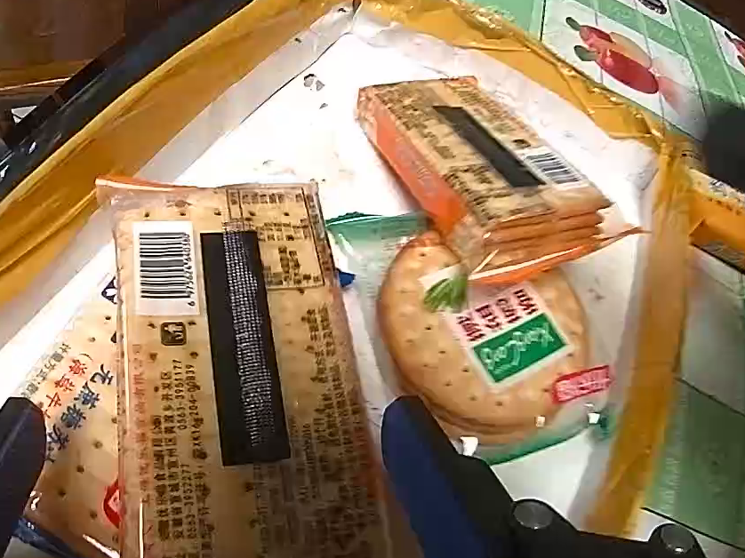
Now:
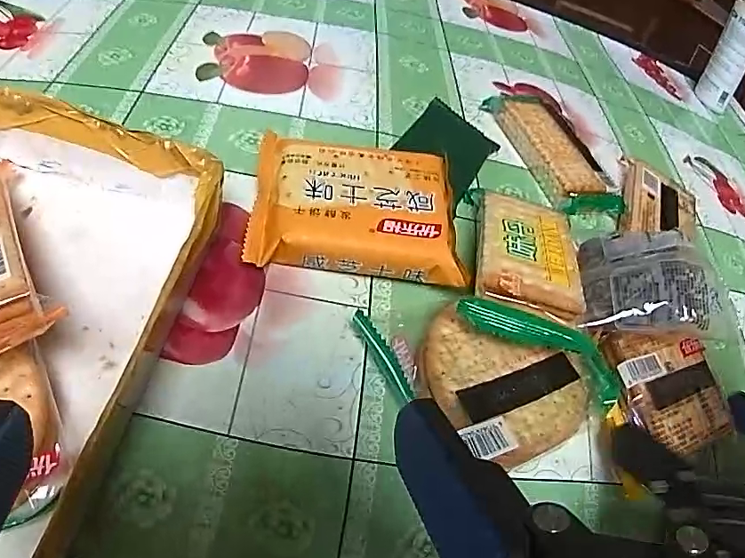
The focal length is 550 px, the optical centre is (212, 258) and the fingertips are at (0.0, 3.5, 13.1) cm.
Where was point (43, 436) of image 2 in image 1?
[585, 353]
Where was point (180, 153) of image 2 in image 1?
[643, 120]
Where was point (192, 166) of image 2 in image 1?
[652, 135]
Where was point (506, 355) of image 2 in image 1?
out of view
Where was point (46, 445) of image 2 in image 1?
[590, 362]
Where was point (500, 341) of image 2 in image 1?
out of view
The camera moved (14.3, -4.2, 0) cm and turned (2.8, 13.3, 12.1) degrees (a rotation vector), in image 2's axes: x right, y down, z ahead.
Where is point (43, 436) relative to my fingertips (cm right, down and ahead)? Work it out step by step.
Same point in image 1: (585, 353)
Lens distortion: too large to triangulate
Estimated depth ≈ 16.7 cm
Right of the camera ≈ -5.5 cm
Down from the camera ≈ 5.8 cm
Offset = (right, down, depth) - fingertips = (-5.5, 5.8, 16.7) - (0.0, 3.5, 13.1) = (-5.5, 2.3, 3.6) cm
Between the fingers? no
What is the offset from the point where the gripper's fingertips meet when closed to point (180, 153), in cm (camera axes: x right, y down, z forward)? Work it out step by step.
Same point in image 1: (643, 120)
Lens distortion: too large to triangulate
Estimated depth ≈ 22.6 cm
Right of the camera = (x - centre x) × depth / focal length = (180 - 212) × 22.6 / 550 = -1.3 cm
Down from the camera = (y - centre y) × depth / focal length = (153 - 258) × 22.6 / 550 = -4.3 cm
Offset = (right, down, depth) - fingertips = (-1.3, -4.3, 22.6) - (0.0, 3.5, 13.1) = (-1.3, -7.8, 9.5) cm
Between the fingers? no
